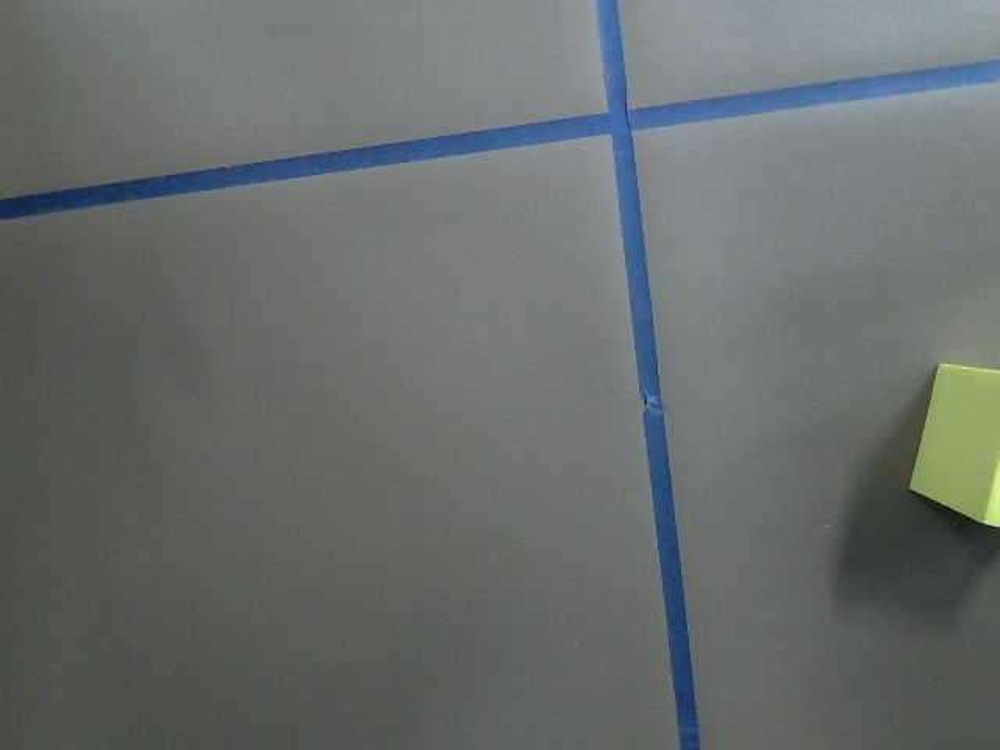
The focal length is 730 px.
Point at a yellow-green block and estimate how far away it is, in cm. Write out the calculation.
Location: (957, 472)
Endpoints: (955, 366), (955, 510)
Size in pixels = 510 - 366 = 144 px
Real size ≈ 6.6 cm
Depth = focal length · real size / size in pixels = 730 · 6.6 / 144 = 33.5 cm
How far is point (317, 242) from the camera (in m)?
0.352
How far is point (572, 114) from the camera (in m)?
0.343
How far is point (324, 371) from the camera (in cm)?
35.7
